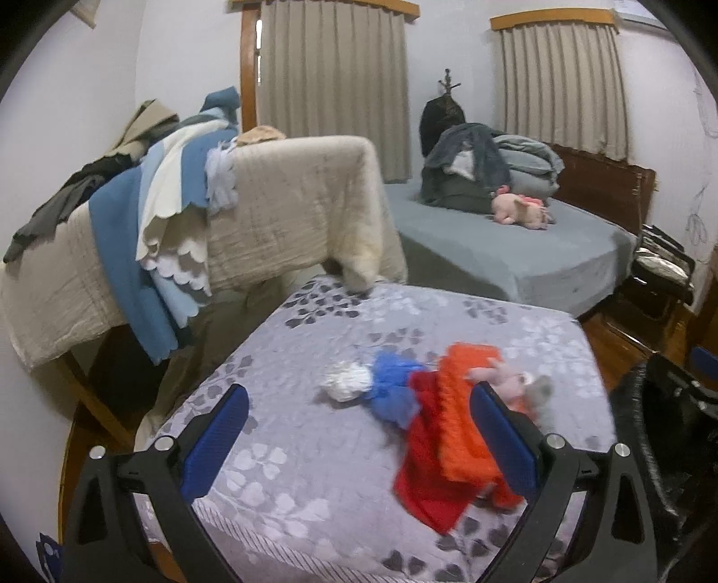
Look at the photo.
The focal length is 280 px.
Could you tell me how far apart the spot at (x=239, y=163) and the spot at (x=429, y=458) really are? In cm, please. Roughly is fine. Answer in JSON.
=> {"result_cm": 51}
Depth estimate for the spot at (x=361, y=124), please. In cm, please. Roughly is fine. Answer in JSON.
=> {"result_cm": 216}
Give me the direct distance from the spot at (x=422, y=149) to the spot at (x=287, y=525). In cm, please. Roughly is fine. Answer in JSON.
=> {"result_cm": 306}
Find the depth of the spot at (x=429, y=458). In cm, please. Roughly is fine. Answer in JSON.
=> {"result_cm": 21}
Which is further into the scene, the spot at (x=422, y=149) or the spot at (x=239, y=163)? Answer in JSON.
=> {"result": "spot at (x=422, y=149)"}
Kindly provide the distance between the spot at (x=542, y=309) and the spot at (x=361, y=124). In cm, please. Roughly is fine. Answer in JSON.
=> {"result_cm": 243}
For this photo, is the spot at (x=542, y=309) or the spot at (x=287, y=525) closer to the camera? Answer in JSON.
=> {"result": "spot at (x=287, y=525)"}
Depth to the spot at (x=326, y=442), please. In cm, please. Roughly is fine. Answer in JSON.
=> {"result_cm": 27}
